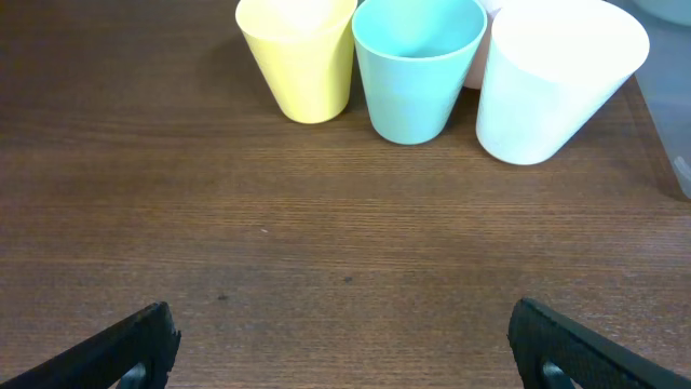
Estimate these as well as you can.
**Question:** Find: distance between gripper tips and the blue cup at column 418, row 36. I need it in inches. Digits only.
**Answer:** 8.5

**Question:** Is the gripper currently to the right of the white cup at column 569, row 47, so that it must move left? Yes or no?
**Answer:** No

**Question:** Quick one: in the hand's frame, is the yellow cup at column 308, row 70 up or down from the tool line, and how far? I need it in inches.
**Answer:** up 1.8

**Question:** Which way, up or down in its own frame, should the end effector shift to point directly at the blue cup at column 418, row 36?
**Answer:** up

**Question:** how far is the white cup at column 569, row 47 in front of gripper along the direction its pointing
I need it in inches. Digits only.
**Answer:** 5.6

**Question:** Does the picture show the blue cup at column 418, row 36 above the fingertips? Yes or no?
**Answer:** Yes

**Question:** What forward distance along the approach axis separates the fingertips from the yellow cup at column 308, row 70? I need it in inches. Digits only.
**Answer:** 6.6

